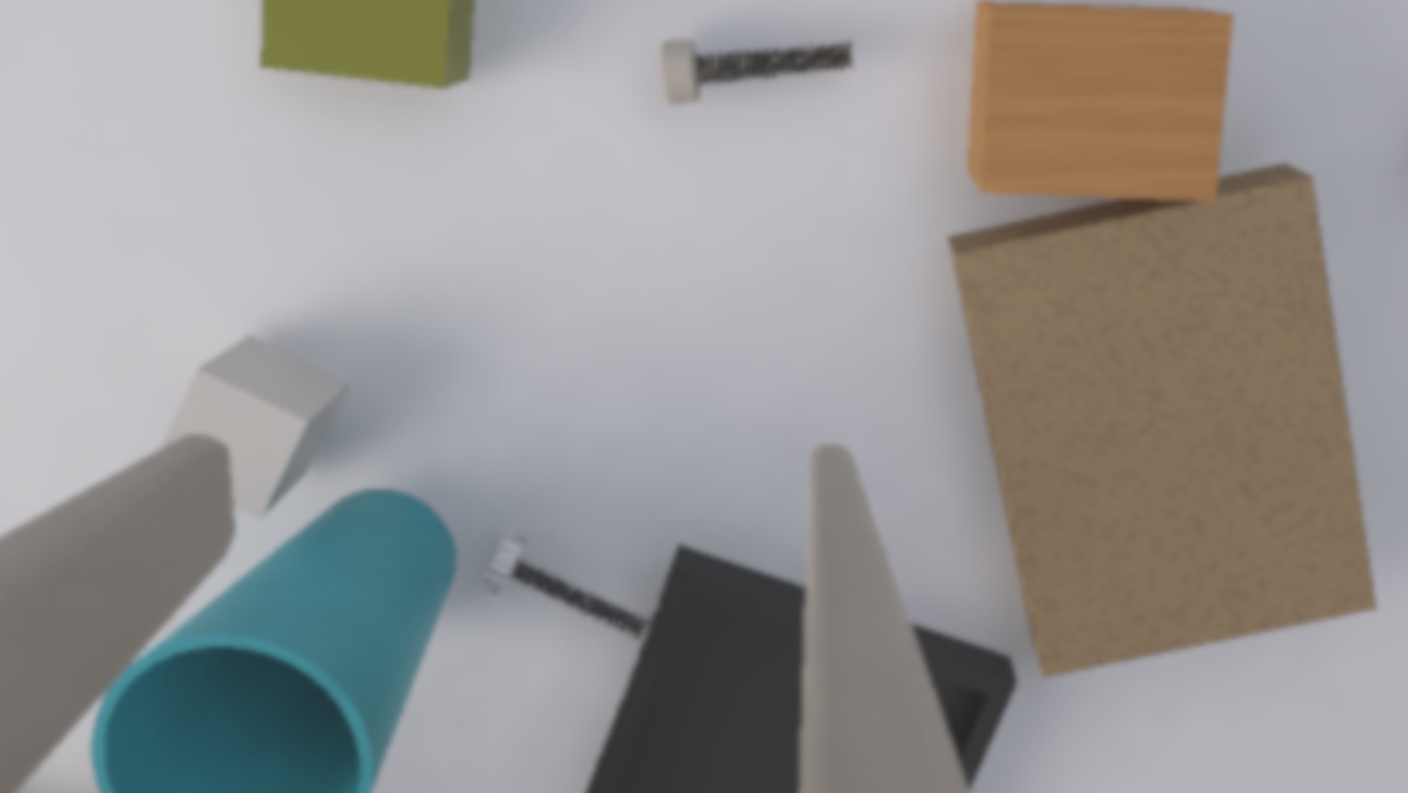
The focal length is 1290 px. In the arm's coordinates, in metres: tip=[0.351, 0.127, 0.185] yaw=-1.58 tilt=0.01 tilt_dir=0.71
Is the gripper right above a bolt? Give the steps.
Bolt: at (739, 66)
Spot straight below the gripper: (738, 112)
Gap right in the image ≈ 0.001 m
Gap up in the image ≈ 0.015 m
Image right, in the arm's axes = (cos(yaw), sin(yaw)) = (cos(-1.58), sin(-1.58)) = (-0.009, -1.000)
Image up, in the arm's axes = (-sin(yaw), cos(yaw)) = (1.000, -0.009)
Move = gap right × image right + gap up × image up = 0.001 × (-0.009, -1.000) + 0.015 × (1.000, -0.009) = (0.015, -0.001) m
New position = tip + move = (0.351, 0.127) + (0.015, -0.001) = (0.366, 0.126) m
Distance to move = √(0.015² + (-0.001)²) = 0.015 m
Lined up (within 0.02 m)? 0.015 < 0.02, so yes
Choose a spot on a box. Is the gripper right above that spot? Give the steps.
Box: at (1167, 418)
Spot straight below the gripper: (738, 112)
Gap right in the image ≈ 0.132 m
Gap up in the image ≈ -0.087 m
Image right, in the arm's axes = (cos(yaw), sin(yaw)) = (cos(-1.58), sin(-1.58)) = (-0.009, -1.000)
Image up, in the arm's axes = (-sin(yaw), cos(yaw)) = (1.000, -0.009)
Move = gap right × image right + gap up × image up = 0.132 × (-0.009, -1.000) + (-0.087) × (1.000, -0.009) = (-0.088, -0.131) m
New position = tip + move = (0.351, 0.127) + (-0.088, -0.131) = (0.263, -0.004) m
Distance to move = √((-0.088)² + (-0.131)²) = 0.158 m
Lined up (within 0.02 m)? 0.158 ≥ 0.02, so no
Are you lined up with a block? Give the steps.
Block: at (1098, 100)
Spot straight below the gripper: (738, 112)
Gap right in the image ≈ 0.102 m
Gap up in the image ≈ 0.011 m
Image right, in the arm's axes = (cos(yaw), sin(yaw)) = (cos(-1.58), sin(-1.58)) = (-0.009, -1.000)
Image up, in the arm's axes = (-sin(yaw), cos(yaw)) = (1.000, -0.009)
Move = gap right × image right + gap up × image up = 0.102 × (-0.009, -1.000) + 0.011 × (1.000, -0.009) = (0.010, -0.102) m
New position = tip + move = (0.351, 0.127) + (0.010, -0.102) = (0.361, 0.025) m
Distance to move = √(0.010² + (-0.102)²) = 0.102 m
Lined up (within 0.02 m)? 0.102 ≥ 0.02, so no
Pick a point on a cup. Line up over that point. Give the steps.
Cup: at (261, 729)
Spot straight below the gripper: (738, 112)
Gap right in the image ≈ -0.129 m
Gap up in the image ≈ -0.171 m
Image right, in the arm's axes = (cos(yaw), sin(yaw)) = (cos(-1.58), sin(-1.58)) = (-0.009, -1.000)
Image up, in the arm's axes = (-sin(yaw), cos(yaw)) = (1.000, -0.009)
Move = gap right × image right + gap up × image up = -0.129 × (-0.009, -1.000) + (-0.171) × (1.000, -0.009) = (-0.170, 0.131) m
New position = tip + move = (0.351, 0.127) + (-0.170, 0.131) = (0.181, 0.258) m
Distance to move = √((-0.170)² + 0.131²) = 0.215 m
Already lined up (within 0.02 m)? 0.215 ≥ 0.02, so no
